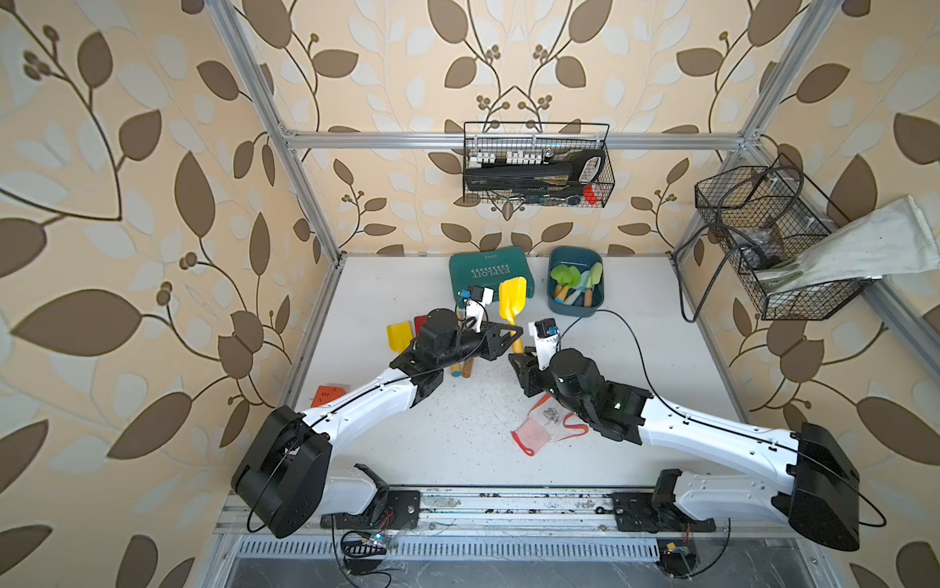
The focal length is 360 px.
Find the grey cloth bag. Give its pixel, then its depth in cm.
(848, 253), 60.8 cm
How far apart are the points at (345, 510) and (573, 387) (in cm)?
42.4
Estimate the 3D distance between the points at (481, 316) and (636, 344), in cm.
28.7
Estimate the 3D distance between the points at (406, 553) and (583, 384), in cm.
50.7
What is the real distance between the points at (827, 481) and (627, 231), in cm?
88.7
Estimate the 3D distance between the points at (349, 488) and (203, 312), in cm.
45.4
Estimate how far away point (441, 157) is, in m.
0.977
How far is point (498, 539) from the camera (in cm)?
72.4
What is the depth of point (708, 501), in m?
0.576
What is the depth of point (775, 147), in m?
0.859
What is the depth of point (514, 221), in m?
1.164
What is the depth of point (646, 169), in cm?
100.5
